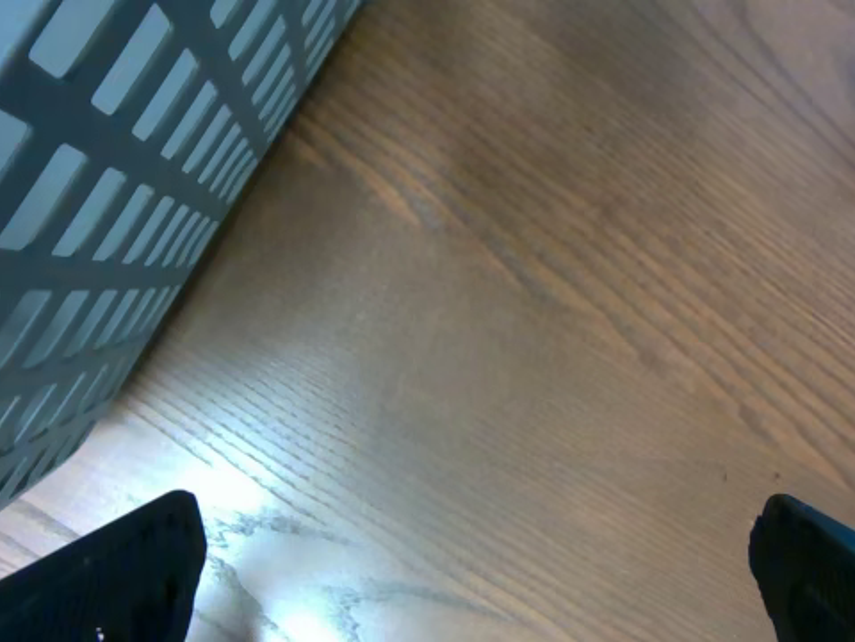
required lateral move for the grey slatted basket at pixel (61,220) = Left.
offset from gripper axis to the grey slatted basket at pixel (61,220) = Left: 0.103m, up: 0.032m.
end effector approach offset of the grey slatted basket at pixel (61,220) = 0.069m.
